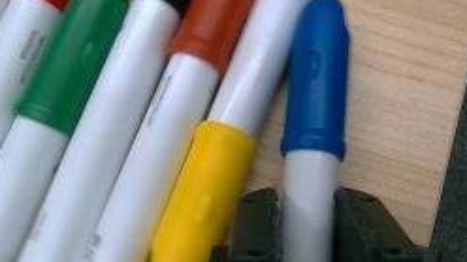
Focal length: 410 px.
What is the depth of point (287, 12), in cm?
9.8
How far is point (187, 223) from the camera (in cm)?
10.4
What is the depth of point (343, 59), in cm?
9.7
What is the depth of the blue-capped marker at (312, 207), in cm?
8.8
